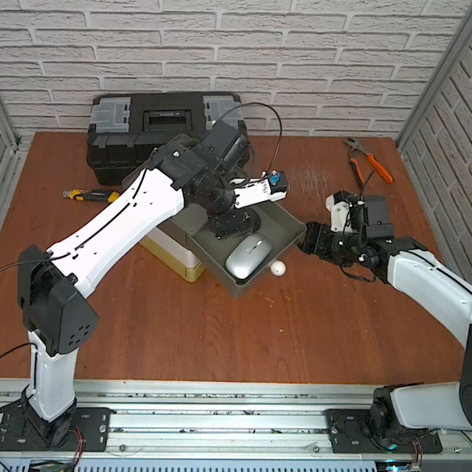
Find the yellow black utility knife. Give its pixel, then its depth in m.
(78, 195), 1.087 m
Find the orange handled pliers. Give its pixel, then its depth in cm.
(354, 150), 120.7 cm
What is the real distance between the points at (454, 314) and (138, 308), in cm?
60.5
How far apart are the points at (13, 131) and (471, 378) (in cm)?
120.3
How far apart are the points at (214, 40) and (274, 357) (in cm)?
74.9
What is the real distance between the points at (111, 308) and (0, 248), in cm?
32.8
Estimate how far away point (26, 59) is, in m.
1.061
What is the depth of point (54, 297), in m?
0.454
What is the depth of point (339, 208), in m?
0.837
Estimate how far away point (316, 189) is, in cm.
112.8
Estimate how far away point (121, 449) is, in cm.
73.9
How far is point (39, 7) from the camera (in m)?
0.953
